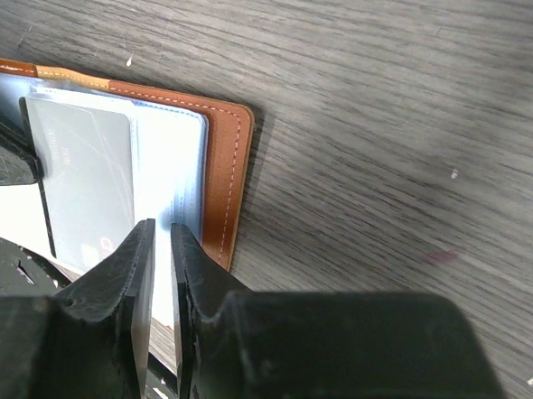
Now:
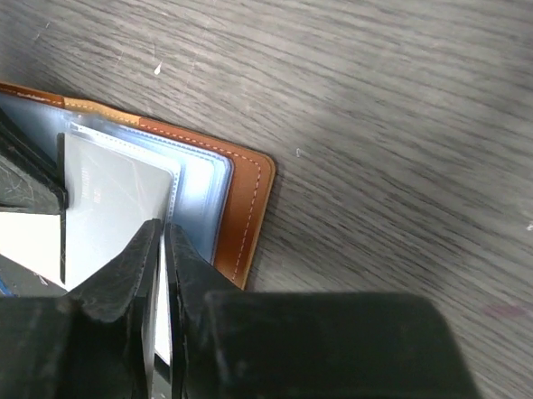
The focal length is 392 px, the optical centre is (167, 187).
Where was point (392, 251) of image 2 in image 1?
[342, 211]
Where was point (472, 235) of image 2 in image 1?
[408, 188]
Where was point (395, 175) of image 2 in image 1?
[338, 139]
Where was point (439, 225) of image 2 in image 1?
[379, 182]
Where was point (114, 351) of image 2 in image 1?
on the gripper
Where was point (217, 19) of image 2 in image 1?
[179, 11]
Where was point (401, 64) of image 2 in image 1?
[336, 38]
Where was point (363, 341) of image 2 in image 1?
on the gripper
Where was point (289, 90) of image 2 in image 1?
[244, 70]
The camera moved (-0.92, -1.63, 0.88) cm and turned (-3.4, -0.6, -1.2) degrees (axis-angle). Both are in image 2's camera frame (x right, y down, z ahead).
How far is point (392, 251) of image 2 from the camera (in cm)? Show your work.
Match in image 1: (342, 211)
Lens distortion: small
Without the rotation = (342, 211) rotated by (3.4, 0.6, 1.2) degrees = (346, 191)
Disparity in y = 191 - 251 = -60 px
Pixels from centre = 191 - 187 = 4 px
Depth = (focal length * move down - pixels from centre * move ahead) / disparity = (392 * (-1.63) - 4 * 0.88) / (-60) = (-638.96 - 3.52) / (-60) = -642.48 / (-60) = 10.7 cm
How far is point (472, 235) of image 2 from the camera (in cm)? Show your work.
Match in image 1: (408, 188)
Lens distortion: small
Without the rotation = (408, 188) rotated by (3.4, 0.6, 1.2) degrees = (414, 170)
Disparity in y = 170 - 235 = -65 px
Pixels from centre = 170 - 187 = -17 px
Depth = (focal length * move down - pixels from centre * move ahead) / disparity = (392 * (-1.63) - (-17) * 0.88) / (-65) = (-638.96 - (-14.96)) / (-65) = -624 / (-65) = 9.6 cm
